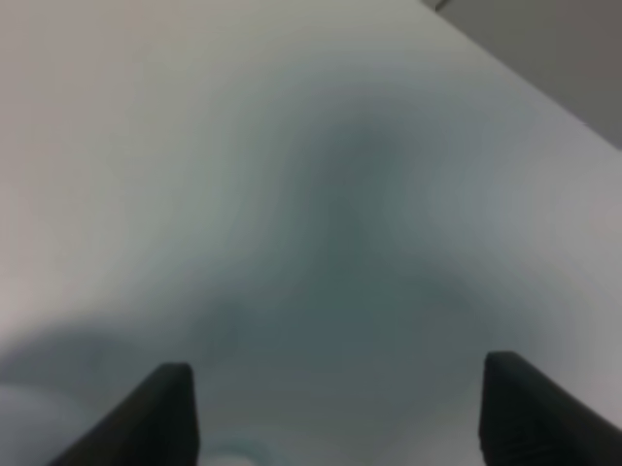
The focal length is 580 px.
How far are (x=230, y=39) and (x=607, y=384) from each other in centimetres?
19.1

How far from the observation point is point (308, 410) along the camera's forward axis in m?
0.196

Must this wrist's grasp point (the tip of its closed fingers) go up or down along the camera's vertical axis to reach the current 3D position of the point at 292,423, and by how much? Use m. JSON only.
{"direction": "down", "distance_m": 0.031}

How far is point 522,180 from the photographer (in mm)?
221

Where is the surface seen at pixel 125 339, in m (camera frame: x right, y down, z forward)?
(-0.056, 0.031, 0.179)

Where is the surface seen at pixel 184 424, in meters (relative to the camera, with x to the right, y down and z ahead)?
(-0.023, 0.034, 0.108)

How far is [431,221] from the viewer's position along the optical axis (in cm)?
21.0

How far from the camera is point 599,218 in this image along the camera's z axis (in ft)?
0.755

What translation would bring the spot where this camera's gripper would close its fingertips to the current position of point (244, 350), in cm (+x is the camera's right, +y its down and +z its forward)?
(-2.6, 0.6, 7.1)

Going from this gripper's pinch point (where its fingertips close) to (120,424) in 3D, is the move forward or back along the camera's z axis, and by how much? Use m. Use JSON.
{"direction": "back", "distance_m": 0.029}

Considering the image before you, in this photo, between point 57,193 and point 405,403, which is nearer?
point 57,193

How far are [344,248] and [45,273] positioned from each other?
0.308ft

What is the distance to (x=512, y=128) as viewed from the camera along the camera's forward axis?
219 millimetres

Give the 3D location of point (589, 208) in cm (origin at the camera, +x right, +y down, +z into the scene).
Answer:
(10.8, -1.1, 22.9)

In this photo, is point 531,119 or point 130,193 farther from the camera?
point 531,119

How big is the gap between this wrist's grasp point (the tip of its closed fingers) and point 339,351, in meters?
0.081

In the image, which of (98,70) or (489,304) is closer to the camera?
(98,70)

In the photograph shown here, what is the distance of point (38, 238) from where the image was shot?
0.172 m

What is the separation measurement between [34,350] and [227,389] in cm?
5.8

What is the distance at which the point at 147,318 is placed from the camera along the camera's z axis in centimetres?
18.1

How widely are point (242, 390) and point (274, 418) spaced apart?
0.048ft

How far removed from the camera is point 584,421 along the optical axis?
8.8 cm

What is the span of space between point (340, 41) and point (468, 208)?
0.075 metres

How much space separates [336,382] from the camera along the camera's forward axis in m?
0.199
